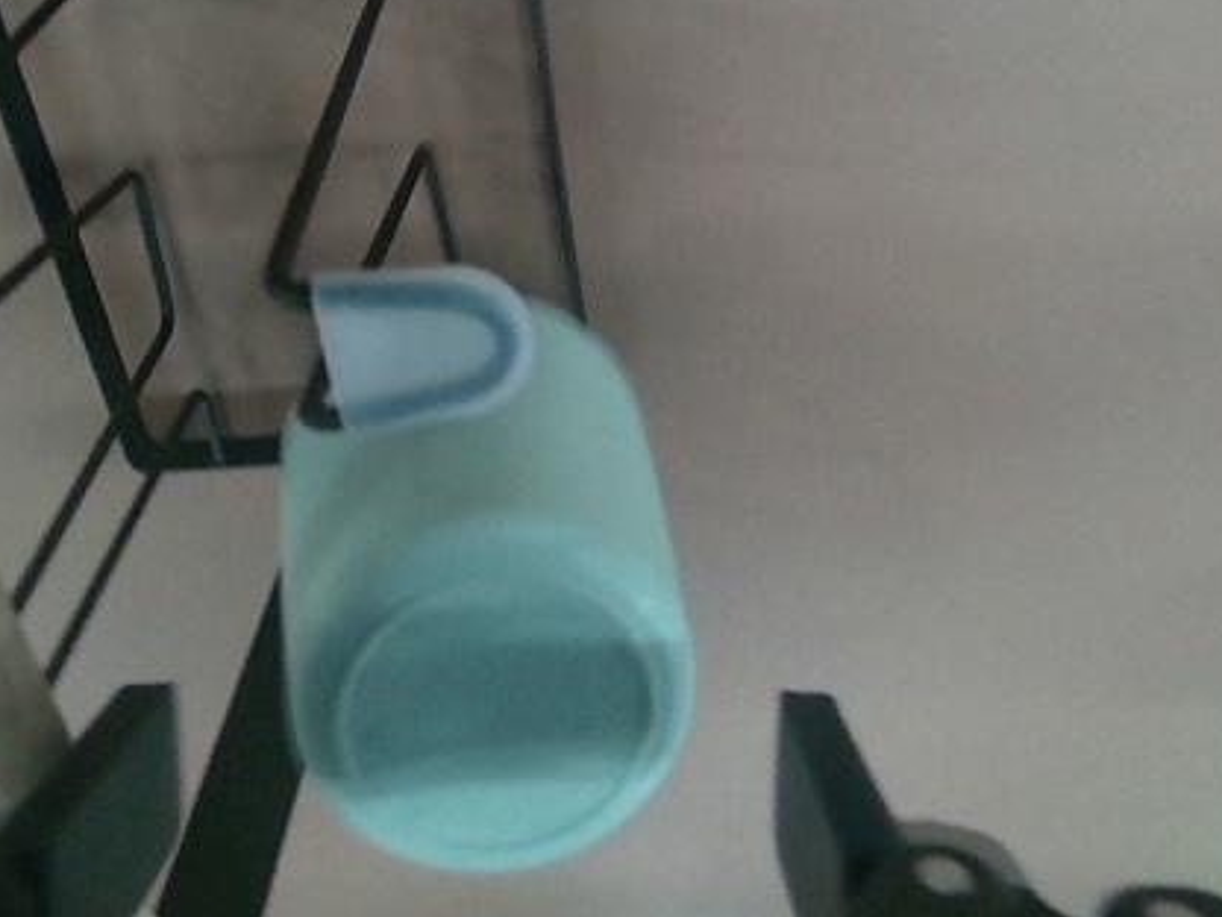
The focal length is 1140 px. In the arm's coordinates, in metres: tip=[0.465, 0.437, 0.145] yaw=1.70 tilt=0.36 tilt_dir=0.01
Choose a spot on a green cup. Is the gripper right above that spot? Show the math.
Green cup: at (483, 618)
Going straight down, the gripper lands at: (498, 636)
Offset right in the image ≈ -0.003 m
Offset up in the image ≈ 0.003 m
Image right, in the arm's axes = (cos(yaw), sin(yaw)) = (cos(1.70), sin(1.70)) = (-0.129, 0.992)
Image up, in the arm's axes = (-sin(yaw), cos(yaw)) = (-0.992, -0.129)
Move = offset right × image right + offset up × image up = -0.003 × (-0.129, 0.992) + 0.003 × (-0.992, -0.129) = (-0.003, -0.003) m
Goal = tip + move = (0.465, 0.437) + (-0.003, -0.003) = (0.462, 0.434) m
Distance to move = √((-0.003)² + (-0.003)²) = 0.004 m
Lined up (within 0.02 m)? 0.004 < 0.02, so yes
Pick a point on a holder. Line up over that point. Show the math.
Holder: at (60, 233)
Going straight down, the gripper lands at: (498, 636)
Offset right in the image ≈ -0.122 m
Offset up in the image ≈ 0.016 m
Image right, in the arm's axes = (cos(yaw), sin(yaw)) = (cos(1.70), sin(1.70)) = (-0.129, 0.992)
Image up, in the arm's axes = (-sin(yaw), cos(yaw)) = (-0.992, -0.129)
Move = offset right × image right + offset up × image up = -0.122 × (-0.129, 0.992) + 0.016 × (-0.992, -0.129) = (0.000, -0.123) m
Goal = tip + move = (0.465, 0.437) + (0.000, -0.123) = (0.465, 0.314) m
Distance to move = √(0.000² + (-0.123)²) = 0.123 m
Lined up before moving (within 0.02 m)? 0.123 ≥ 0.02, so no
